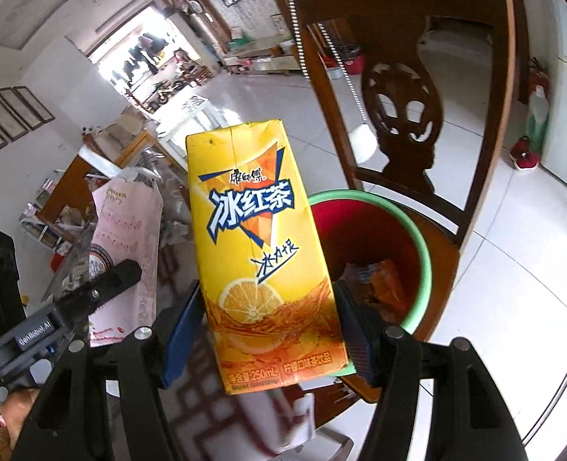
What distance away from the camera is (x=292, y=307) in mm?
99

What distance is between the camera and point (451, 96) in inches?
46.06

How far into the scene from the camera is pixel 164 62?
3.676 m

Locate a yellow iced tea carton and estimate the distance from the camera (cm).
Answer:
[259,259], 10.3 cm

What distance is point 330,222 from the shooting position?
385 mm

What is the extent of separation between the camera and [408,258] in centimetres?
30.6

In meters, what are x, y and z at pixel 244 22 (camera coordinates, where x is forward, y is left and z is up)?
(2.436, 0.480, 2.819)

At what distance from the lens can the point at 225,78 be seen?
3.481 metres

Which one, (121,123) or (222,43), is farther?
(222,43)

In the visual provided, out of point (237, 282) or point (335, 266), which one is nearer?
point (237, 282)

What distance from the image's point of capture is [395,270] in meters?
0.369

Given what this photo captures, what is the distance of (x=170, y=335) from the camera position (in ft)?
0.246

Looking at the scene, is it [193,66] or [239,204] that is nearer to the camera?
[239,204]

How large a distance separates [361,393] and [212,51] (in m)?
5.244

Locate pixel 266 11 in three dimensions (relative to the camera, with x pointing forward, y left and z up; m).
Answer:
(2.001, 0.151, 2.530)

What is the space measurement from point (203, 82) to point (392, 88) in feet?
16.173

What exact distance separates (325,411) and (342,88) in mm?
2053

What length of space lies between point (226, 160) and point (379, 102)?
1.320ft
